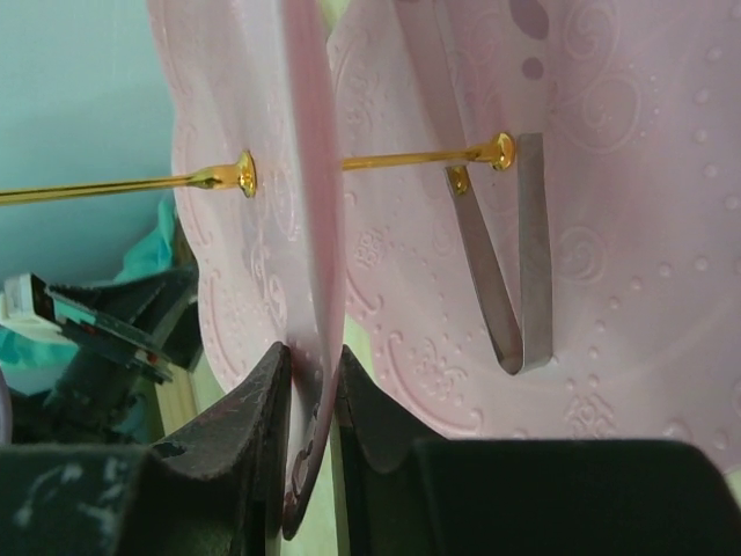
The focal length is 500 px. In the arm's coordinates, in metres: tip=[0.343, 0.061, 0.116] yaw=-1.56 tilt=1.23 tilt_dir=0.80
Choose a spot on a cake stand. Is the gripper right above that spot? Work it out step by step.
Cake stand: at (644, 232)
Where the gripper would land: (527, 320)
Gap right in the image ≈ 0.035 m
Gap up in the image ≈ 0.035 m
Image right, in the arm's axes = (cos(yaw), sin(yaw)) = (cos(-1.56), sin(-1.56)) = (0.011, -1.000)
Image up, in the arm's axes = (-sin(yaw), cos(yaw)) = (1.000, 0.011)
Move = gap right * image right + gap up * image up = 0.035 * (0.011, -1.000) + 0.035 * (1.000, 0.011) = (0.035, -0.035) m
Target = tip + move = (0.343, 0.061) + (0.035, -0.035) = (0.378, 0.026) m
Distance to move = sqrt(0.035^2 + (-0.035)^2) = 0.049 m
Lined up (within 0.02 m)? 0.049 >= 0.02, so no
